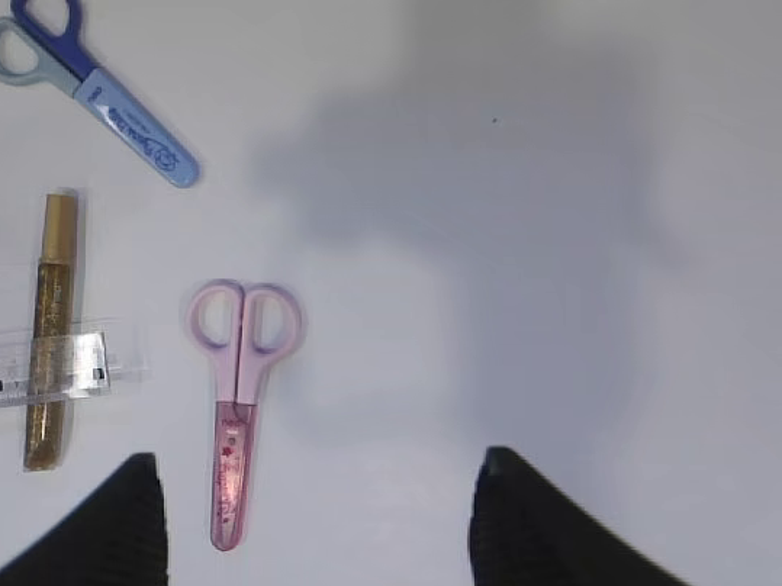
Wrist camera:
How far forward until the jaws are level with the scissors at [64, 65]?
25.6cm.
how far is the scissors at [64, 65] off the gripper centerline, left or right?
Left: 11.1cm.
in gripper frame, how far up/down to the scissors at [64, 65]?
Up: 4.3cm.
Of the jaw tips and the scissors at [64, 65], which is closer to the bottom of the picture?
The jaw tips.
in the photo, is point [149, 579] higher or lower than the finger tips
Lower.
